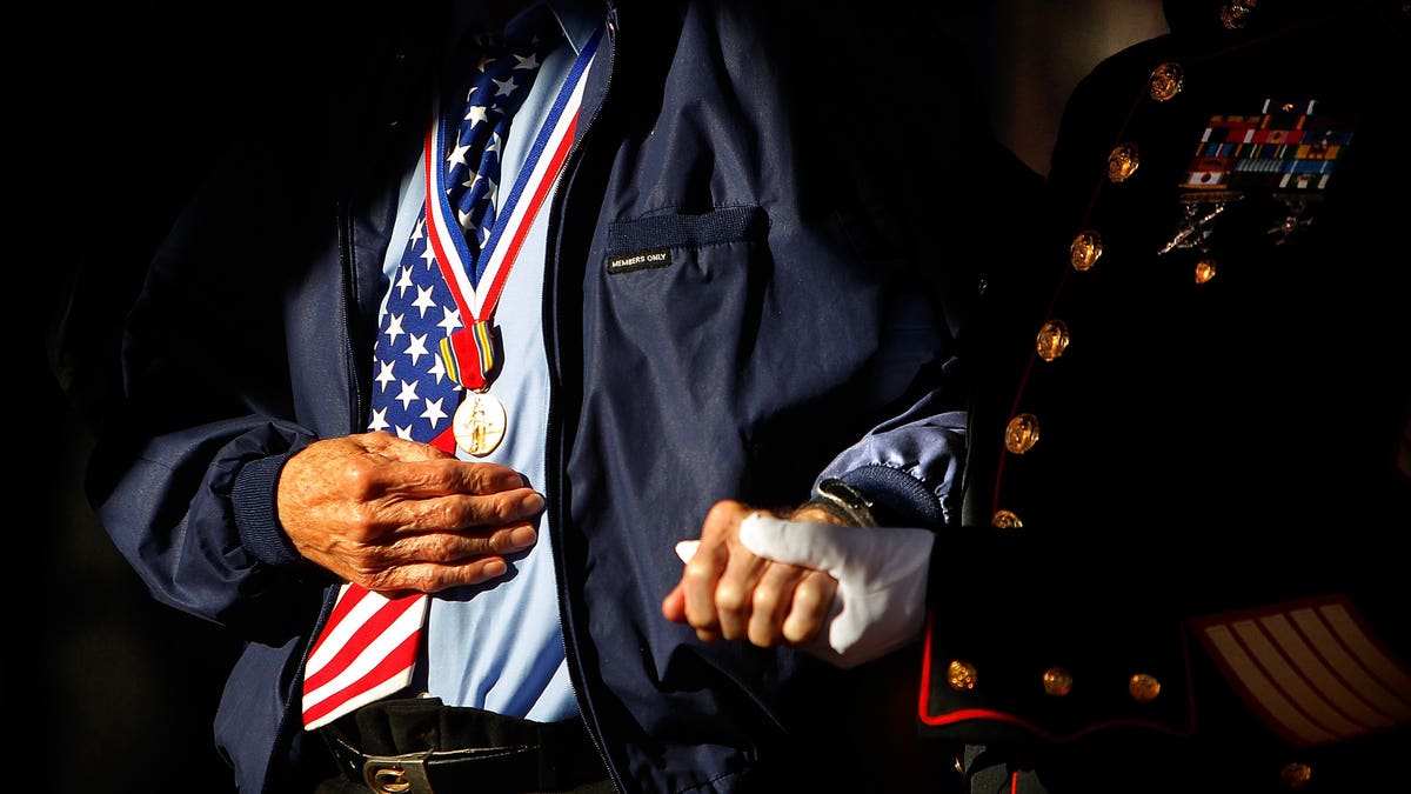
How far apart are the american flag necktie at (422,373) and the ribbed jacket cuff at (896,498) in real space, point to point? 38.7cm
